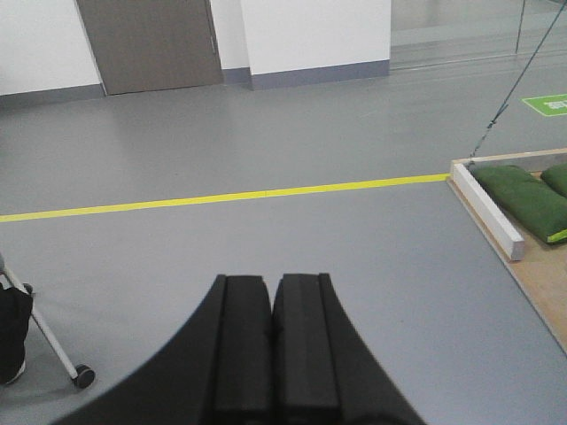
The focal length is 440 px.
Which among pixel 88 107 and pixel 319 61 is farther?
pixel 88 107

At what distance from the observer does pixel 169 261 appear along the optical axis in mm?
1577

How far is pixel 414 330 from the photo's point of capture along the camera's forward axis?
1.188m

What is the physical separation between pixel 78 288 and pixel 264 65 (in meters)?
2.032

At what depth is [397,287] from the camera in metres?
1.330

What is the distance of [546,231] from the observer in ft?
4.454

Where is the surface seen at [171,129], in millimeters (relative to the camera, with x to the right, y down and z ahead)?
(-611, -385, 2665)

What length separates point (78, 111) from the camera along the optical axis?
3198 mm

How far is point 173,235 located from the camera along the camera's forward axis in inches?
67.24

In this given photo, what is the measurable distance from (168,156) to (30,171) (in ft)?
2.493

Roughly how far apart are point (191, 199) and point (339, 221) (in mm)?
674

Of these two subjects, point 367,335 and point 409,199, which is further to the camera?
point 409,199

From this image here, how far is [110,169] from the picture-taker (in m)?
2.297

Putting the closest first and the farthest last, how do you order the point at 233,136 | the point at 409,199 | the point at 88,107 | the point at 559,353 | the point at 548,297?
the point at 559,353, the point at 548,297, the point at 409,199, the point at 233,136, the point at 88,107

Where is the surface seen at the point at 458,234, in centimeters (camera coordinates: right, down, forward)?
(63.7, 14.1, 150.8)

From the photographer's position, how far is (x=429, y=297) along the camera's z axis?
1.283 m

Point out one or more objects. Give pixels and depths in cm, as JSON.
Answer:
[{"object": "wheeled stand leg", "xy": [53, 340], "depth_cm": 110.1}]

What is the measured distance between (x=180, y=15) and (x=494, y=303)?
2.743 meters
